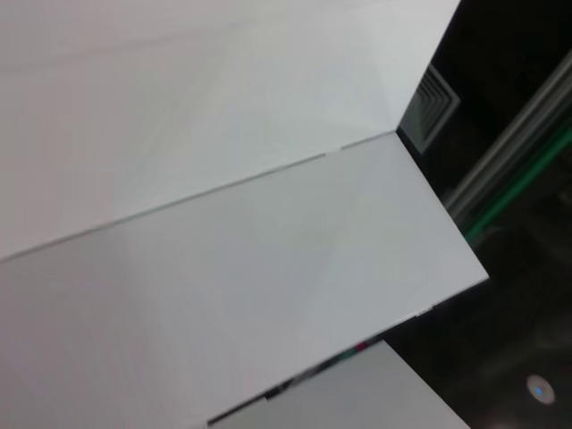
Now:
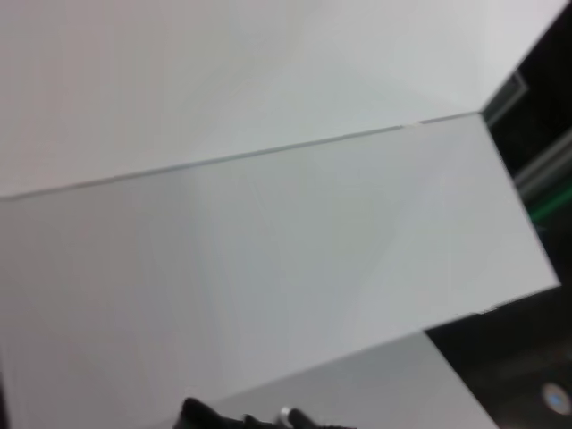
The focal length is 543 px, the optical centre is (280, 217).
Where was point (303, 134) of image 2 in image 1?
[230, 174]
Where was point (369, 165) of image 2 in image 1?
[297, 194]
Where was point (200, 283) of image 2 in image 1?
[146, 330]
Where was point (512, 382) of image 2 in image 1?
[497, 379]
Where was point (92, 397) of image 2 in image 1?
out of view
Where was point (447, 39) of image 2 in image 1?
[343, 72]
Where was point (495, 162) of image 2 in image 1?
[415, 174]
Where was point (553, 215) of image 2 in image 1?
[503, 213]
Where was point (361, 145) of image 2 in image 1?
[288, 176]
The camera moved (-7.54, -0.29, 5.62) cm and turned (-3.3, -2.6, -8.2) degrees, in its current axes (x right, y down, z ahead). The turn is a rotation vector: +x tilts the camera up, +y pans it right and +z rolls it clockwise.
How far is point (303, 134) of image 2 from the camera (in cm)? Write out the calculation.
In image 1: (230, 174)
Lens distortion: small
Without the rotation = (230, 174) rotated by (3.3, 2.6, 8.2) degrees = (263, 138)
Shift in x = 263 - 303 = -40 px
Pixels from centre = 263 - 280 = -17 px
Depth = (focal length · move right - pixels from centre · move ahead) / shift = (543 · (-7.54) - (-17) · 5.62) / (-40) = (-4094.22 - (-95.54)) / (-40) = -3998.68 / (-40) = 100.0 cm
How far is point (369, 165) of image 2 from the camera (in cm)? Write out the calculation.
In image 1: (297, 194)
Lens distortion: small
Without the rotation = (297, 194) rotated by (3.3, 2.6, 8.2) degrees = (327, 167)
Shift in x = 327 - 369 = -42 px
Pixels from centre = 327 - 280 = 47 px
Depth = (focal length · move right - pixels from centre · move ahead) / shift = (543 · (-7.54) - 47 · 5.62) / (-42) = (-4094.22 - 264.14) / (-42) = -4358.36 / (-42) = 103.8 cm
